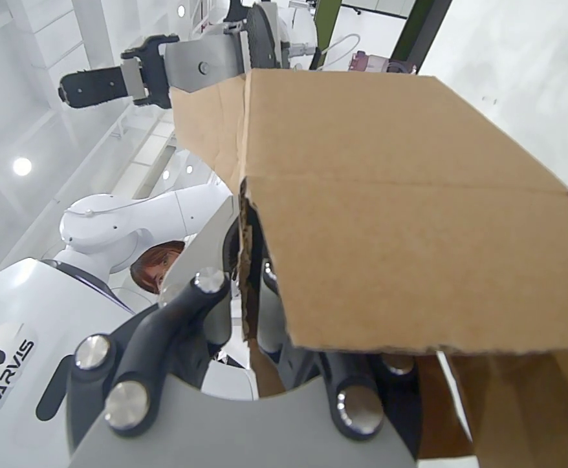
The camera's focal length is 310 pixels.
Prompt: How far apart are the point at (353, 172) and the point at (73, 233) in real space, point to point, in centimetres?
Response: They're about 52.2 cm apart.

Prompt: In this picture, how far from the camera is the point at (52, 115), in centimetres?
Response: Depth: 379.3 cm.

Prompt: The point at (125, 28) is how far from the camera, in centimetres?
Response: Close to 421.4 cm.

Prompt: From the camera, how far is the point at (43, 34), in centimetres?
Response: 330.6 cm or so.

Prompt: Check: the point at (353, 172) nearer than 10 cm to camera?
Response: yes

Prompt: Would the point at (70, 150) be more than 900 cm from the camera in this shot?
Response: no

